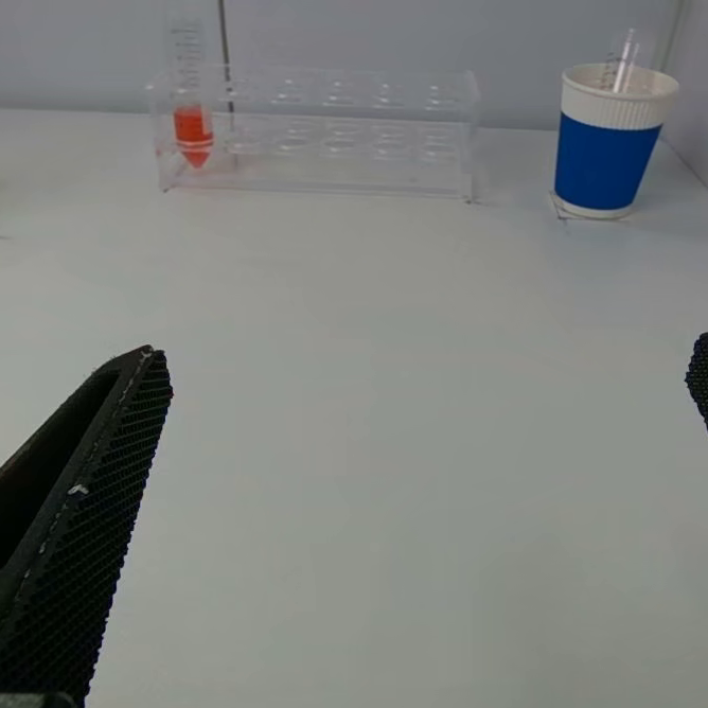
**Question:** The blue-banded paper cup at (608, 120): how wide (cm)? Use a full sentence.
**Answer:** The blue-banded paper cup at (608, 120) is approximately 6.4 cm in width.

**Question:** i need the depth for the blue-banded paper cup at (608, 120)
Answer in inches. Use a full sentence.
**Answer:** Along the camera's viewing axis, the blue-banded paper cup at (608, 120) is 17.8 in out.

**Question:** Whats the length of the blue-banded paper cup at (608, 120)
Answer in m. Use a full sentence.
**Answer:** Lengthwise, the blue-banded paper cup at (608, 120) comes in at around 0.090 m.

